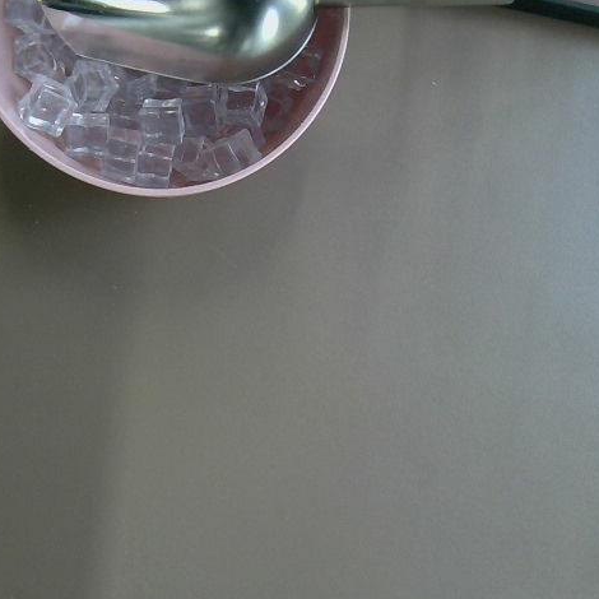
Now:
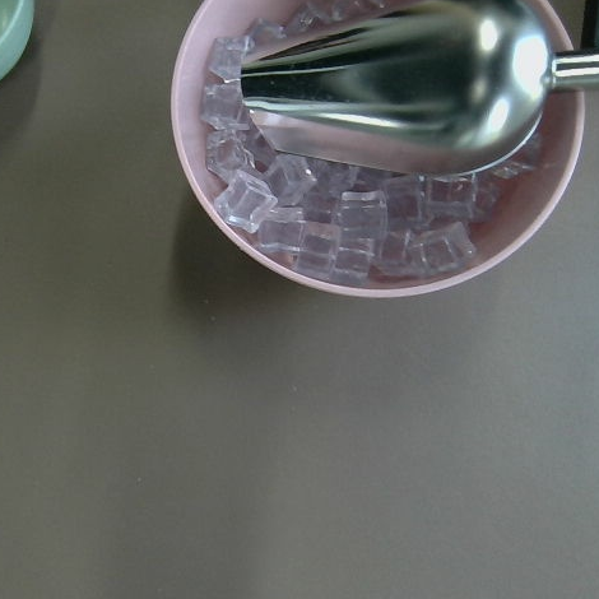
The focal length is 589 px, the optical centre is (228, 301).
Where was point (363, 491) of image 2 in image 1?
[177, 378]
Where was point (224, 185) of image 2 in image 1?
[28, 89]
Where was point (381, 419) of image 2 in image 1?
[194, 315]
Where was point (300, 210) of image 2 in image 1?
[105, 116]
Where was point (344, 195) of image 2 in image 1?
[146, 102]
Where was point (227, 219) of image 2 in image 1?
[28, 122]
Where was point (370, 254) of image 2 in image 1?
[171, 159]
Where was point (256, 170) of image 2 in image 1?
[65, 75]
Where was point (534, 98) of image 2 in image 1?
[301, 9]
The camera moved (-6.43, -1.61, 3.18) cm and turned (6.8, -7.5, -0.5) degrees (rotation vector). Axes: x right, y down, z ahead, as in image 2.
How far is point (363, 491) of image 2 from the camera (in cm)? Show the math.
Match in image 1: (177, 378)
Lens distortion: small
Corrected for the turn = (177, 378) rotated by (-6.8, 7.5, 0.5) degrees = (253, 450)
Disparity in x = 253 - 363 = -110 px
Pixels from centre = 253 - 228 = 25 px
Depth = (focal length * move right - pixels from centre * move ahead) / disparity = (589 * (-6.43) - 25 * 3.18) / (-110) = (-3787.27 - 79.5) / (-110) = -3866.77 / (-110) = 35.2 cm
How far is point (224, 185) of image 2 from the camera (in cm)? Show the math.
Match in image 1: (28, 89)
Lens distortion: small
Corrected for the turn = (28, 89) rotated by (-6.8, 7.5, 0.5) degrees = (117, 170)
Disparity in x = 117 - 224 = -107 px
Pixels from centre = 117 - 228 = -111 px
Depth = (focal length * move right - pixels from centre * move ahead) / disparity = (589 * (-6.43) - (-111) * 3.18) / (-107) = (-3787.27 - (-352.98)) / (-107) = -3434.29 / (-107) = 32.1 cm
